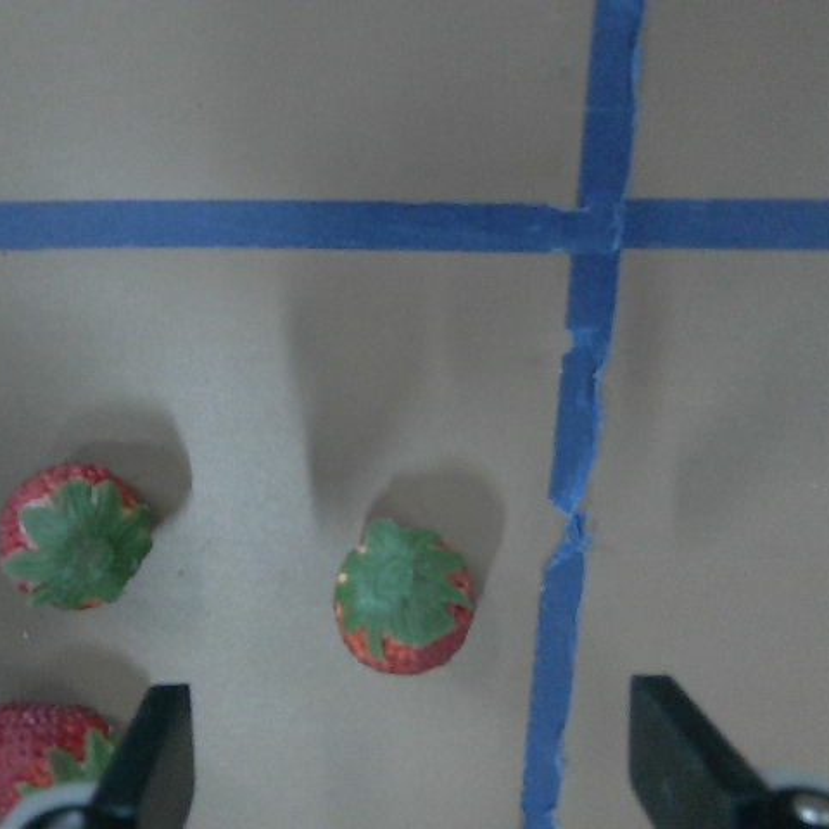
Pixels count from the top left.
**Question:** How far am I from the strawberry near (x=403, y=605), measured at the fingertips? No need to be exact.
**Answer:** 0.02 meters.

